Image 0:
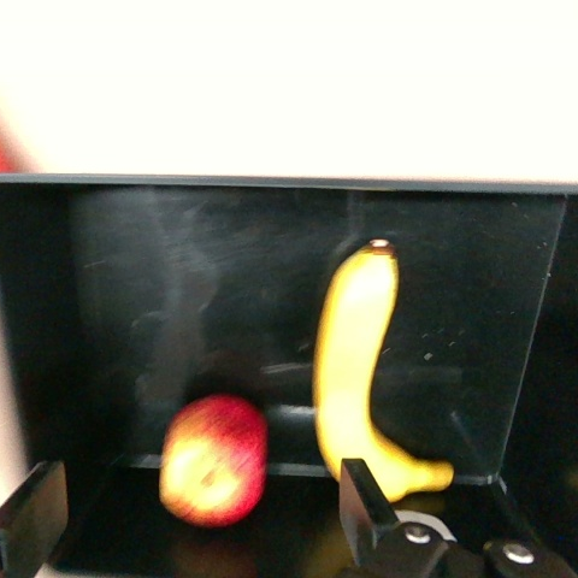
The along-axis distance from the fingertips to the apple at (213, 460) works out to 0.120 meters.
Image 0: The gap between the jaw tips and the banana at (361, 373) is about 0.154 meters.
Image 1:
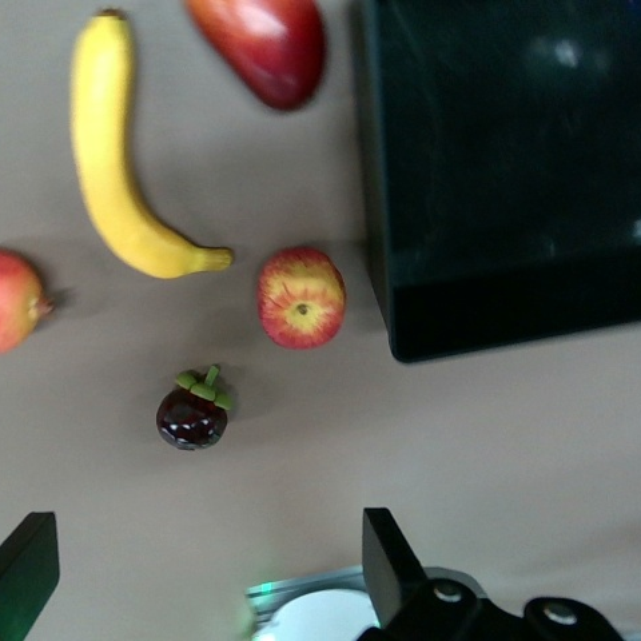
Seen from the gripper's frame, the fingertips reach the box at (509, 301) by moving 0.209 meters right, 0.061 meters up and 0.231 meters forward.
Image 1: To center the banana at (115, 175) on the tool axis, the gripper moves 0.080 meters left and 0.148 meters up.
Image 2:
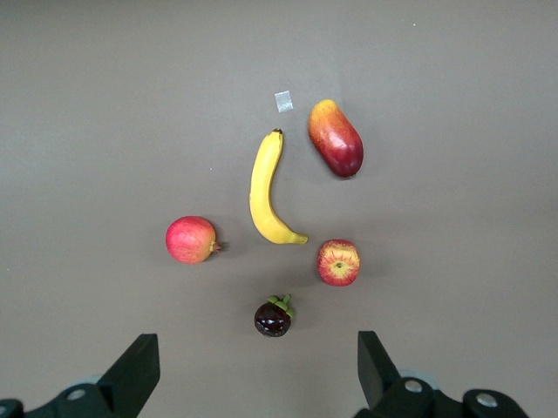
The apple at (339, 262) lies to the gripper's right.
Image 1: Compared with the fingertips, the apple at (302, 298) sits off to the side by 0.050 meters right.
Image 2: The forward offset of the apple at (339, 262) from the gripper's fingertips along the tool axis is 0.347 meters.
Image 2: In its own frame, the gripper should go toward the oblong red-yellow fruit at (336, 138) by 0.089 meters right and 0.140 meters up.
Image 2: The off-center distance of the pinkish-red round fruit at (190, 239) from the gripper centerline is 0.130 meters left.
